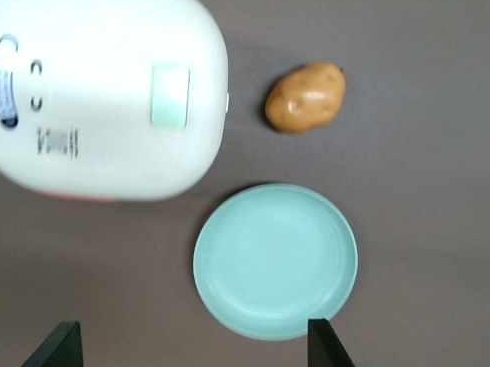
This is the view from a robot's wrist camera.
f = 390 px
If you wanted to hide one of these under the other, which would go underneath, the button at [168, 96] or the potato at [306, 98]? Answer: the button
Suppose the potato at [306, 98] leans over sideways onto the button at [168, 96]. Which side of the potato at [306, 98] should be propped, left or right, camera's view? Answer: left
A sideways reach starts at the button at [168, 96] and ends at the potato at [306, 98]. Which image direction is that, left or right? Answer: right
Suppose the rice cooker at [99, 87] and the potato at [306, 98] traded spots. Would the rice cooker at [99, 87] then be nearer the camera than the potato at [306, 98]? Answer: no
